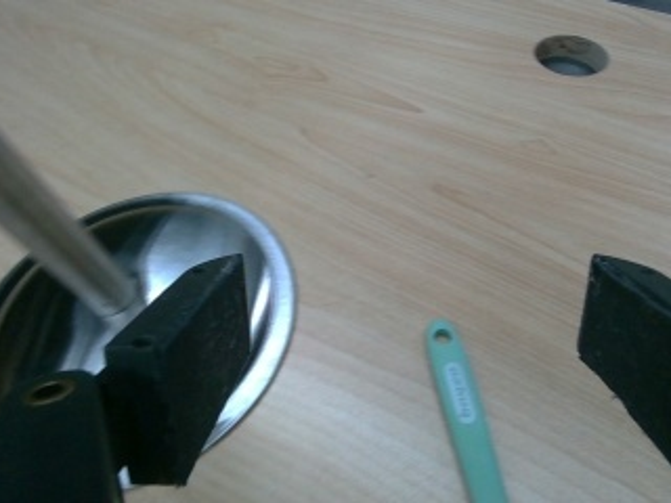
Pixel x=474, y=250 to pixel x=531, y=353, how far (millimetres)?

56 millimetres

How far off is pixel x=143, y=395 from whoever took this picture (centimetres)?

6.7 centimetres

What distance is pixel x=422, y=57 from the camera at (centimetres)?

31.4 centimetres

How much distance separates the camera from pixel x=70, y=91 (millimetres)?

331 millimetres

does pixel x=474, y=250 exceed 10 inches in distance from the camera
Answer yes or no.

no

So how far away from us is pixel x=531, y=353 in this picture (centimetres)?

18.4 centimetres

